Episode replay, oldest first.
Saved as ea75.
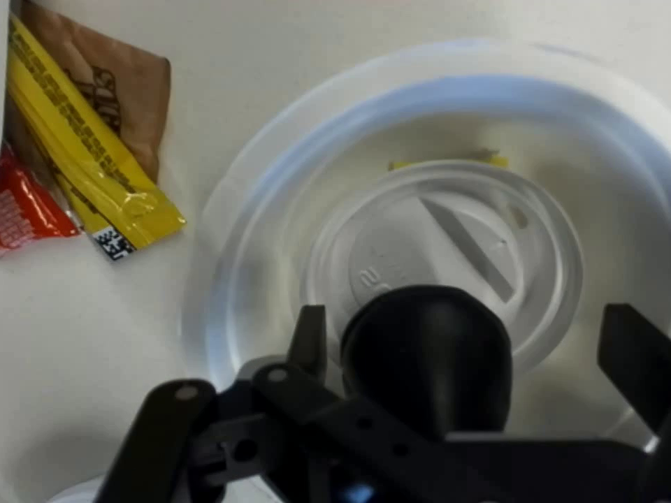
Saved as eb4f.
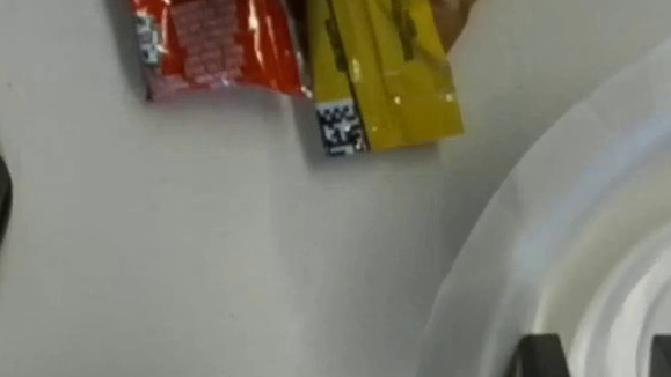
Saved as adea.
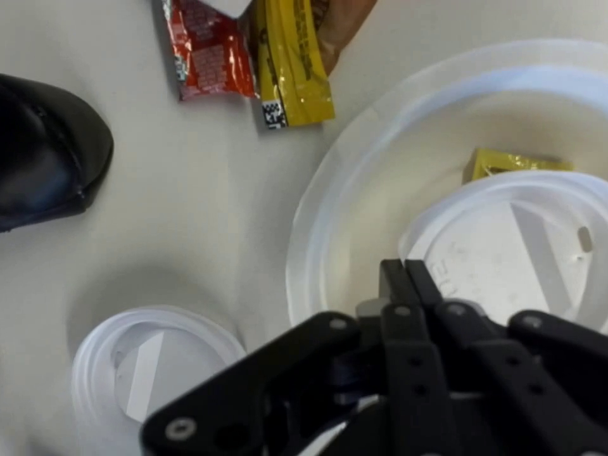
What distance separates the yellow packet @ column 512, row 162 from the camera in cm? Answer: 18.4
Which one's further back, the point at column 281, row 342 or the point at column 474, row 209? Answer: point at column 474, row 209
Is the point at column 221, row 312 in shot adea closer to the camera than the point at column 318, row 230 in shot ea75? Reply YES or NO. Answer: NO
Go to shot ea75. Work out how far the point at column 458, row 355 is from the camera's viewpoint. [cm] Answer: 14.6
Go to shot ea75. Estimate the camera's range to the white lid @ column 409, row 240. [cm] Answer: 17.8
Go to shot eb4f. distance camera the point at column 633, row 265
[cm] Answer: 17.0
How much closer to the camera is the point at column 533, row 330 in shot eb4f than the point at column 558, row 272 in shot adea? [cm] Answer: 3.4
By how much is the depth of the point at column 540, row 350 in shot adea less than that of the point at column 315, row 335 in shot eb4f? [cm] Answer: 8.4
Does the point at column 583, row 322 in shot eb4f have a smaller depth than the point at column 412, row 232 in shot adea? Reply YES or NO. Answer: YES
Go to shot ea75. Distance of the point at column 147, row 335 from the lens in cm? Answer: 19.6
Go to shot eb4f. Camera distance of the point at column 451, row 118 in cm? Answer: 17.4
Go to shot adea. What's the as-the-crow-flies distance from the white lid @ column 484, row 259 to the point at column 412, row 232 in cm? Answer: 3.2
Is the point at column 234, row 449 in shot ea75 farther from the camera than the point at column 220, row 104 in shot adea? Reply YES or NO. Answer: NO
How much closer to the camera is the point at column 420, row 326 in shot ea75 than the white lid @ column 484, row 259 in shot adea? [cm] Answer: 4.6
